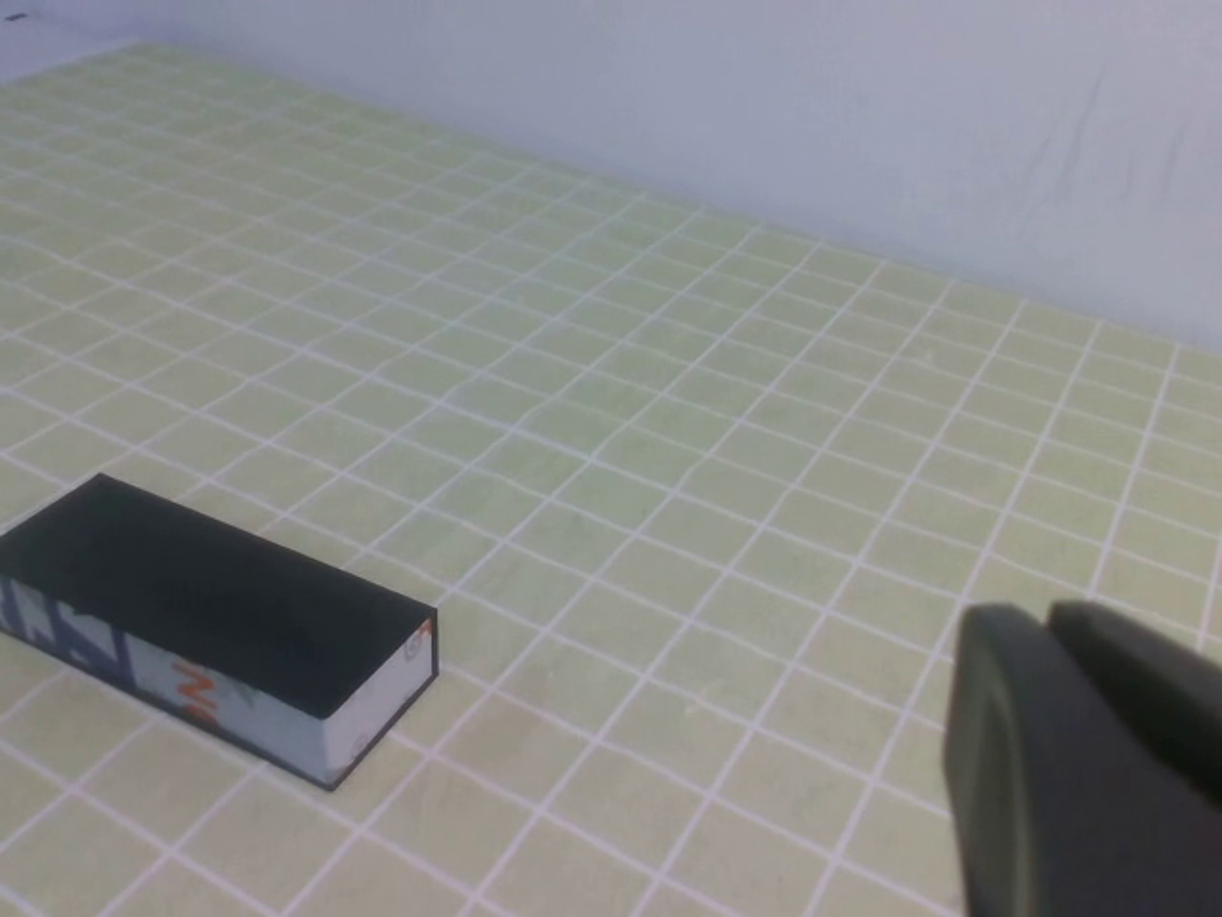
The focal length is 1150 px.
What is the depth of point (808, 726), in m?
0.474
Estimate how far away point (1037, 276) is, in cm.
78.4
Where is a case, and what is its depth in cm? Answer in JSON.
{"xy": [209, 621], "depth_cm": 43.1}
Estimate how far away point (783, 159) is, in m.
0.824
